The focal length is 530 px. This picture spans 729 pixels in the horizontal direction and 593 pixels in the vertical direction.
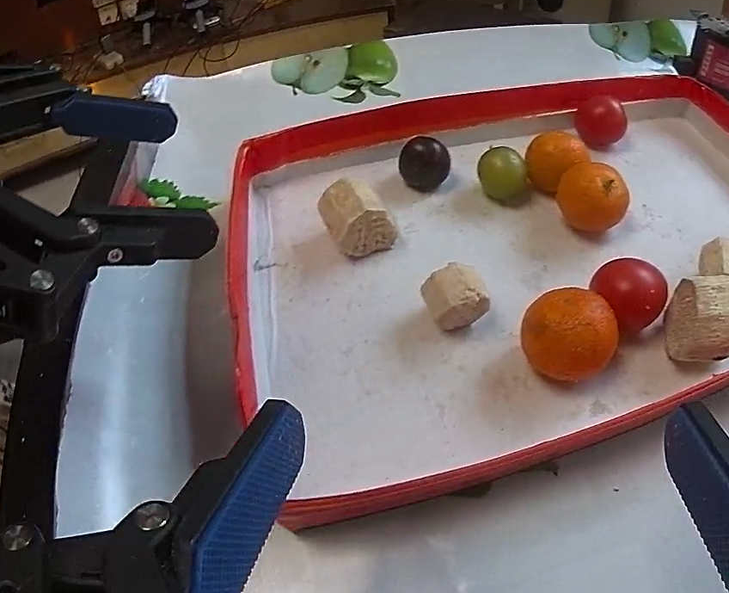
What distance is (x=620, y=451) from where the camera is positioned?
0.568 ft

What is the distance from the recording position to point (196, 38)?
1597 mm

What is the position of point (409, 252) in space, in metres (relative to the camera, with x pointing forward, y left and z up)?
(0.250, -0.021, 0.021)

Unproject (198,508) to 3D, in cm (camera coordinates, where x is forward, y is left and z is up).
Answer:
(8.2, 3.0, -3.5)

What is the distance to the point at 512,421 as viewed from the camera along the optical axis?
18.8 cm

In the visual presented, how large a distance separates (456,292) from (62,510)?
0.169 m

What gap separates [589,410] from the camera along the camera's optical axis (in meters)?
0.185

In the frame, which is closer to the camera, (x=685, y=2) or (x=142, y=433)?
(x=142, y=433)

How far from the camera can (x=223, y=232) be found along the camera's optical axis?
0.277 metres

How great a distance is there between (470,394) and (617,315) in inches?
2.63

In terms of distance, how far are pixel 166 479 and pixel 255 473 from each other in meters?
0.119

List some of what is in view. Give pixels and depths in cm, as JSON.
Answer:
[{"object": "dark plum", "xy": [423, 163], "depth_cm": 26.6}, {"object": "green fruit", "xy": [500, 172], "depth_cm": 25.5}, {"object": "red-rimmed tray", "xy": [245, 274], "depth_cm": 23.3}]

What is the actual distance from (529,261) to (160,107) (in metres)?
0.186

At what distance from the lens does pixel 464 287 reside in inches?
7.92

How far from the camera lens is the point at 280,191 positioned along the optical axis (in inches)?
11.54

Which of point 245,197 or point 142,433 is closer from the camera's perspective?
point 142,433

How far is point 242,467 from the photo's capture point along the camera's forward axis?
3.66 inches

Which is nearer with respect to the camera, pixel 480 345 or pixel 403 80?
pixel 480 345
